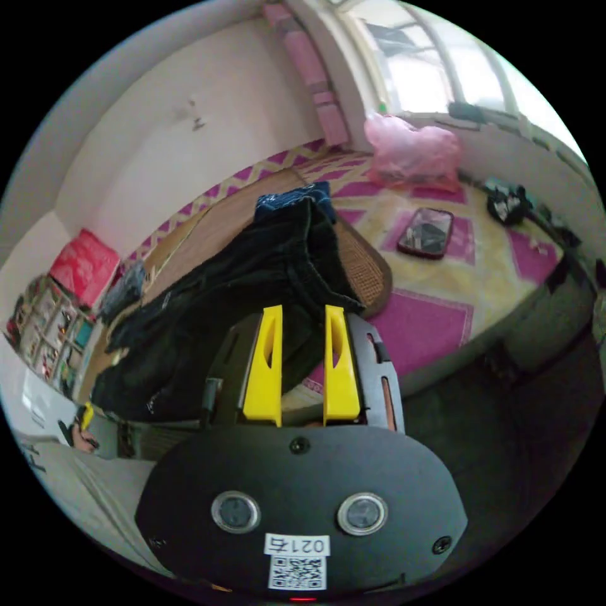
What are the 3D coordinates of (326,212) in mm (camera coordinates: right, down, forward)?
(58, -256, 440)

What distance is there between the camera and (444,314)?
21.3 centimetres

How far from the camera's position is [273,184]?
1.11 meters

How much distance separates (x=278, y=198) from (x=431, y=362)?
62.0cm

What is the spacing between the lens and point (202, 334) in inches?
13.45

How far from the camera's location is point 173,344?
0.36 meters

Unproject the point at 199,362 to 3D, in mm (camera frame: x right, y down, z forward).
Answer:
(-206, 107, 308)

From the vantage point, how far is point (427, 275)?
0.26 meters

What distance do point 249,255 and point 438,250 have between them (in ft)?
1.38

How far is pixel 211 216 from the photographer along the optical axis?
3.961 feet

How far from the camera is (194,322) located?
0.35 m

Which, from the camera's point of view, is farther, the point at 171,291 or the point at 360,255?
the point at 171,291

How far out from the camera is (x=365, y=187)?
1.866ft

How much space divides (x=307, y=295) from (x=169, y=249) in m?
1.37

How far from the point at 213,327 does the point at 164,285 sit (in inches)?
21.62

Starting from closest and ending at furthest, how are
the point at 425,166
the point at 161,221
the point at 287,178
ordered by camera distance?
the point at 425,166 → the point at 287,178 → the point at 161,221

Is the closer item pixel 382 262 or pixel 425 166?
pixel 382 262

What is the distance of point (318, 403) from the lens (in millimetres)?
204

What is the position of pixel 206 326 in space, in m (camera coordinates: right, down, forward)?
(-0.205, 0.039, 0.342)

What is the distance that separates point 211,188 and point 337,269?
207.9cm

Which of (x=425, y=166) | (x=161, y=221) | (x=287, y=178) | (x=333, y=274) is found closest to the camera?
(x=333, y=274)

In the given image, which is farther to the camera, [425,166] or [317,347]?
[425,166]

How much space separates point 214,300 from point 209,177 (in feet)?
6.49
